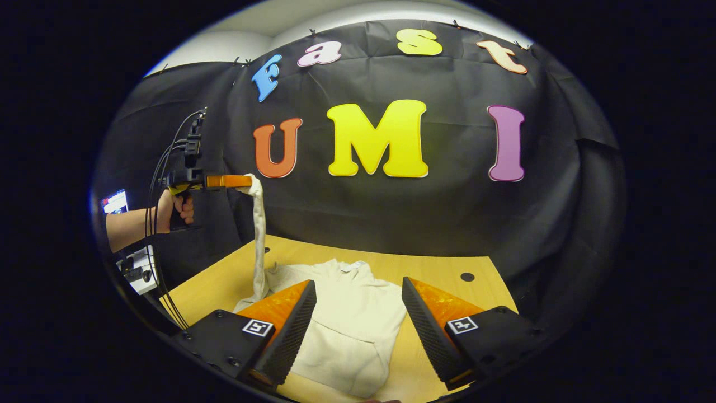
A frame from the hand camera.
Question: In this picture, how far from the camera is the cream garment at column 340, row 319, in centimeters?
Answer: Looks like 35.6 centimeters.

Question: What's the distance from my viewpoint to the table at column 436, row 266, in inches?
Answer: Looks like 23.5 inches.

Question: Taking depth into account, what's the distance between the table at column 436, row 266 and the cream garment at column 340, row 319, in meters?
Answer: Close to 0.420 meters.

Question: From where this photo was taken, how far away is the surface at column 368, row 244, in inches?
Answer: I'd say 28.2 inches.

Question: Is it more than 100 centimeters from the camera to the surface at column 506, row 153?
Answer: no

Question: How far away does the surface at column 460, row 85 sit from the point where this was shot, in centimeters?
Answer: About 41.7 centimeters from the camera.

